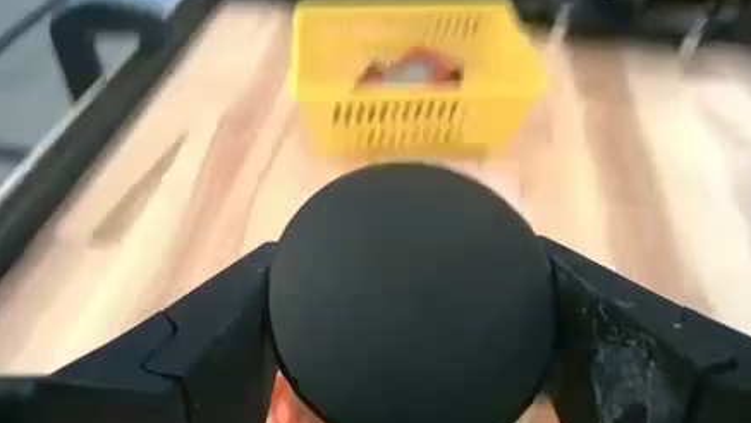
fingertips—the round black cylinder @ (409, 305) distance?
approx. 2.5 cm
